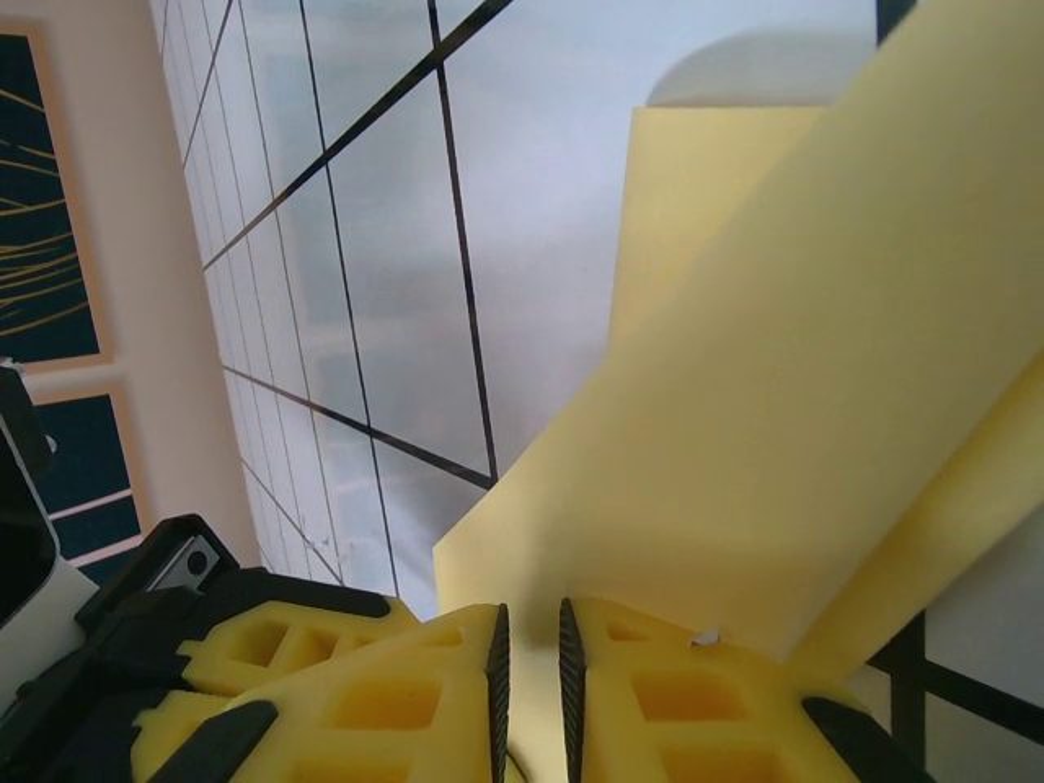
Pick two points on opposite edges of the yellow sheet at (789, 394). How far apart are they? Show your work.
Real size ≈ 3.5 cm
Edge pixels: (674, 292), (909, 501)
Size in pixels = √((909 − 674)² + (501 − 292)²) = 314 px
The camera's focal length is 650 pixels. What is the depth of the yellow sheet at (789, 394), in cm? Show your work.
Distance = focal length × real size / size in pixels = 650 × 3.5 / 314 = 7.2 cm
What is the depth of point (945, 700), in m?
0.071
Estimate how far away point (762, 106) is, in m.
0.075
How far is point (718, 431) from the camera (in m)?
0.077
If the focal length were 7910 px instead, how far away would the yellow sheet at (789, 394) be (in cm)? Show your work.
Distance = focal length × real size / size in pixels = 7910 × 3.5 / 314 = 88.2 cm
